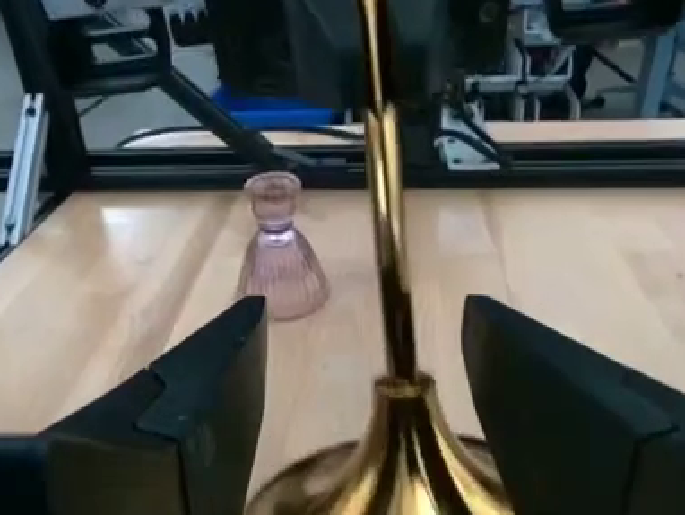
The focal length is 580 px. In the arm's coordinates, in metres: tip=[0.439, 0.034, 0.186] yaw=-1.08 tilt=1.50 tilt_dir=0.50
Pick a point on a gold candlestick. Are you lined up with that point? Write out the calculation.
Gold candlestick: pixel (404, 483)
Spot straight below the gripper: (362, 318)
Gap right in the picture ≈ 0.004 m
Gap up in the picture ≈ -0.019 m
Picture right, in the arm's axes = (cos(yaw), sin(yaw)) = (cos(-1.08), sin(-1.08)) = (0.471, -0.882)
Picture up, in the arm's axes = (-sin(yaw), cos(yaw)) = (0.882, 0.471)
Move = gap right · picture right + gap up · picture up = 0.004 · (0.471, -0.882) + (-0.019) · (0.882, 0.471) = (-0.015, -0.012) m
Target = tip + move = (0.439, 0.034) + (-0.015, -0.012) = (0.424, 0.022) m
Distance to move = √((-0.015)² + (-0.012)²) = 0.019 m
Lined up (within 0.02 m)? 0.019 < 0.02, so yes
